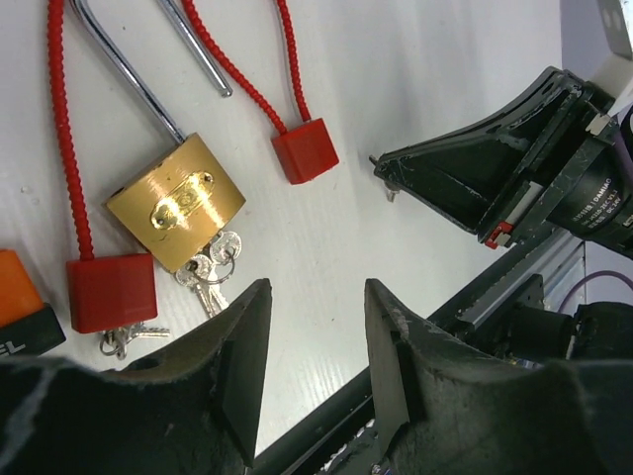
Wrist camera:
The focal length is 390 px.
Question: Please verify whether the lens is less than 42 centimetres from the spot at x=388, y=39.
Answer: yes

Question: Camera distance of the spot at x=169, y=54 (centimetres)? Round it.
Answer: 19 centimetres

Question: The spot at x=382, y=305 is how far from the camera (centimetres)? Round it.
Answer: 11 centimetres

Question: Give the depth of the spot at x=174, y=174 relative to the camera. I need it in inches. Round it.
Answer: 7 inches

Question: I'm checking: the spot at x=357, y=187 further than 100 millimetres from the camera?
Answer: yes

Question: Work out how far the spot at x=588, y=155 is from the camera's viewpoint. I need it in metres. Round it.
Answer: 0.20 metres

